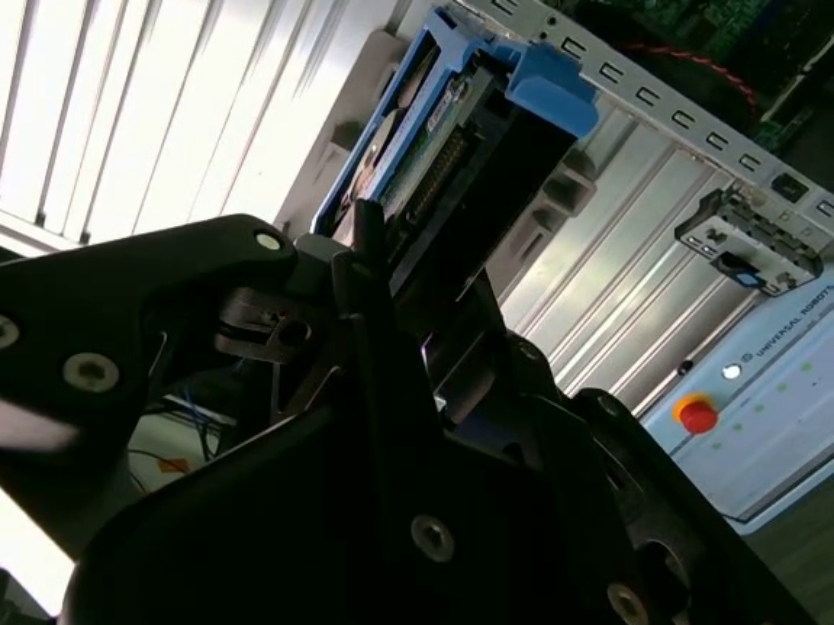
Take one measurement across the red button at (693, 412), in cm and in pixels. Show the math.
Real size ≈ 3.0 cm
Edges: (685, 404), (710, 429)
Size in pixels = √((710 - 685)² + (429 - 404)²) = 35 px
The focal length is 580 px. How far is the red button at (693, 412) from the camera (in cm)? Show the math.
Distance = focal length × real size / size in pixels = 580 × 3.0 / 35 = 49.7 cm
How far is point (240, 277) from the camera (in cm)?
10.1
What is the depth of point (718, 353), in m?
0.50
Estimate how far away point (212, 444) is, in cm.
154.5
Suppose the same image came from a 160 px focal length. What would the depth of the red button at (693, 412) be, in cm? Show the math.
Distance = focal length × real size / size in pixels = 160 × 3.0 / 35 = 13.7 cm
